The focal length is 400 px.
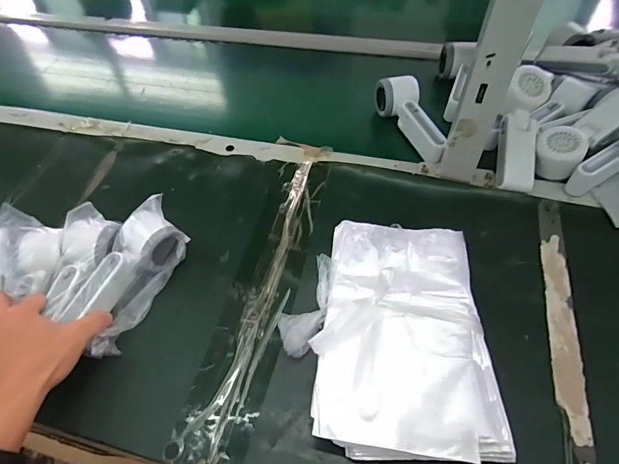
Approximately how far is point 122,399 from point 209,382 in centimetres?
8.9

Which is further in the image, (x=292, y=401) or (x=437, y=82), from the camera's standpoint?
(x=437, y=82)

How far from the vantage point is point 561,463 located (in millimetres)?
361

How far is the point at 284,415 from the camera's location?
38.2 cm

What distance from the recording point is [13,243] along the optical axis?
0.43m

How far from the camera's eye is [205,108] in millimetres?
717

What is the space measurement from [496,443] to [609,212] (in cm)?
34.2

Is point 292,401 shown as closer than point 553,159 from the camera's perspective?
Yes

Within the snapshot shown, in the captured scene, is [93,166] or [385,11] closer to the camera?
[93,166]

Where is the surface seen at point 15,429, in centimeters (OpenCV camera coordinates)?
(-24.1, 16.2, 31.8)

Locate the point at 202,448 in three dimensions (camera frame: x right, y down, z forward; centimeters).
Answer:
(-9.9, 19.8, 36.4)

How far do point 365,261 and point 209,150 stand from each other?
31.6 centimetres

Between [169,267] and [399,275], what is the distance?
26.0cm

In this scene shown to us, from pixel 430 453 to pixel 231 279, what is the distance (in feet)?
0.89

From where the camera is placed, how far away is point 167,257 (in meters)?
0.46

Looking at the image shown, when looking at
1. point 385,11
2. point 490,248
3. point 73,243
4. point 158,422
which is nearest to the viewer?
point 158,422

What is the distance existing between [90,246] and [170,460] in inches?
9.27

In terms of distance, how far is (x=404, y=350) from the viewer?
371 mm

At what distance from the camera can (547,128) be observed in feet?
1.81

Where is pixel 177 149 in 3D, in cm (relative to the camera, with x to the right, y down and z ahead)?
(-20.3, -12.7, 60.9)

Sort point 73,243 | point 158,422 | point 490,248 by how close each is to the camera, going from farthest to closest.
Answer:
1. point 490,248
2. point 73,243
3. point 158,422

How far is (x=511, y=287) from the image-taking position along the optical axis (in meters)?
0.46

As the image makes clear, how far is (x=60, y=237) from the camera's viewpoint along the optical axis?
0.43m
